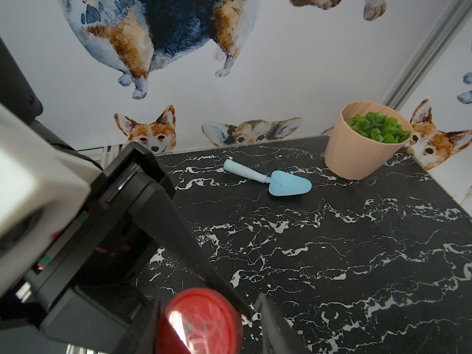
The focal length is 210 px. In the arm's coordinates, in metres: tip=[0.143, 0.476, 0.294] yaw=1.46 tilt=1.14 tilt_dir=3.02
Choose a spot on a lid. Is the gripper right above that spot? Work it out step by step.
Lid: at (198, 335)
Going straight down, the gripper lands at: (212, 310)
Gap right in the picture ≈ -0.006 m
Gap up in the picture ≈ -0.010 m
Picture right, in the arm's axes = (cos(yaw), sin(yaw)) = (cos(1.46), sin(1.46)) = (0.111, 0.994)
Picture up, in the arm's axes = (-sin(yaw), cos(yaw)) = (-0.994, 0.111)
Move = gap right · picture right + gap up · picture up = -0.006 · (0.111, 0.994) + (-0.010) · (-0.994, 0.111) = (0.009, -0.007) m
New position = tip + move = (0.143, 0.476) + (0.009, -0.007) = (0.152, 0.469) m
Length of the move = √(0.009² + (-0.007)²) = 0.011 m
Lined up (within 0.02 m)? 0.011 < 0.02, so yes
